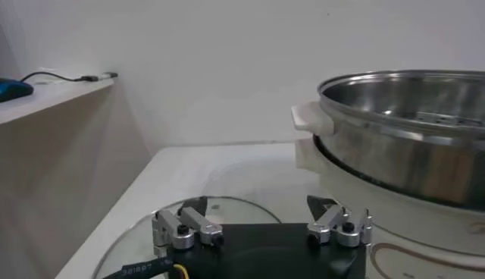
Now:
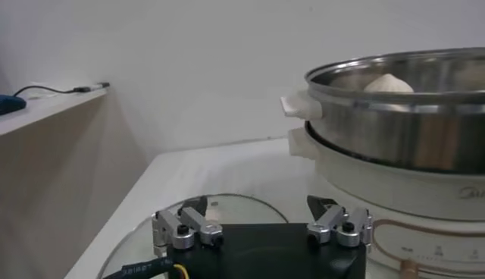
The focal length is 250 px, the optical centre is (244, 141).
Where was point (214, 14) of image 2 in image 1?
[228, 12]
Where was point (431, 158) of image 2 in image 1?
[442, 190]
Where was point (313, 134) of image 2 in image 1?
[321, 149]
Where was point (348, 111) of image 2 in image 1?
[359, 132]
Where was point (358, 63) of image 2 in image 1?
[372, 76]
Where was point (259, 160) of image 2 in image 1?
[262, 164]
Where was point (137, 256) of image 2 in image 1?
[135, 253]
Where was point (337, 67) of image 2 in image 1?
[351, 79]
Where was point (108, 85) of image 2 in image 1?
[116, 75]
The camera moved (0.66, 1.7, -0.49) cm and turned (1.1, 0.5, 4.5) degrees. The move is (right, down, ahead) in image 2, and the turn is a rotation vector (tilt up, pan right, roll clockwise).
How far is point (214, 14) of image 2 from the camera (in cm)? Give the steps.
In image 1: (228, 12)
Lens distortion: small
With the camera's turn undone = (228, 12) rotated by (-1.1, -0.5, -4.5) degrees = (216, 20)
Disparity in y = 20 − 14 = 6 px, too small to triangulate
Depth by eye ≈ 59.5 cm
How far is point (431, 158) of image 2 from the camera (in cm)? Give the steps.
In image 1: (442, 190)
Lens distortion: small
With the camera's turn undone = (442, 190) rotated by (-1.1, -0.5, -4.5) degrees = (443, 179)
Disparity in y = 179 − 158 = 21 px
Pixels from centre = 179 − 141 = 38 px
Depth = (focal length × move down − pixels from centre × move ahead) / disparity = (250 × 1.7 − 38 × (-0.49)) / 21 = (425 − (-18.62)) / 21 = 443.62 / 21 = 21.1 cm
